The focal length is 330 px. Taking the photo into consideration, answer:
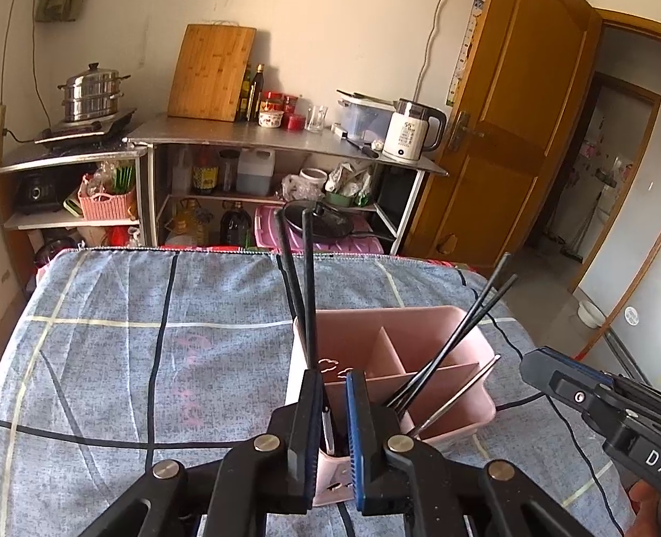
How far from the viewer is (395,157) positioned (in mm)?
1173

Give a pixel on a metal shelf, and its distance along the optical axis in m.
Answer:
(287, 145), 1.067 m

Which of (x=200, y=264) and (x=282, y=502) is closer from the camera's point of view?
(x=282, y=502)

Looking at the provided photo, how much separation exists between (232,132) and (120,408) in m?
1.08

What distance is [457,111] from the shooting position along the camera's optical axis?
1.20 meters

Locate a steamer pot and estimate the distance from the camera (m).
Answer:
[90, 92], 0.823 m

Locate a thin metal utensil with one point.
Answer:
[328, 424]

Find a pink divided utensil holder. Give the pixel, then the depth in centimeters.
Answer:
(427, 327), 26.2 centimeters

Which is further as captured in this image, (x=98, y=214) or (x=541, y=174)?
(x=541, y=174)

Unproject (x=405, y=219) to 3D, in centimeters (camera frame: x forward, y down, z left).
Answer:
(133.9, -20.5, -31.4)

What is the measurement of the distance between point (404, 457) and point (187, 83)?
4.946 feet

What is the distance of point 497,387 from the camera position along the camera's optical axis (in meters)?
0.37

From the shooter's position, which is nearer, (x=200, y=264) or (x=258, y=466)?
(x=258, y=466)

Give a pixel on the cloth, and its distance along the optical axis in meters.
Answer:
[127, 375], 0.280 meters

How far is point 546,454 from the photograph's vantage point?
0.29m

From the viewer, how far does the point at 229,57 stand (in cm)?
113.0

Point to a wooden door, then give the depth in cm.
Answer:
[517,108], 121.0 cm

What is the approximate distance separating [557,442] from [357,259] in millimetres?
418

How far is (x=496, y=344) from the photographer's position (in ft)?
1.47

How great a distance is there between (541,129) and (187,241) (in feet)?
5.88

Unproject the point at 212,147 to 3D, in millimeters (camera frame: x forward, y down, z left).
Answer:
(1298, -531, 509)

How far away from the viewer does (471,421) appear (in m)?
0.23

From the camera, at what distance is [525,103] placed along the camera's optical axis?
119.8cm
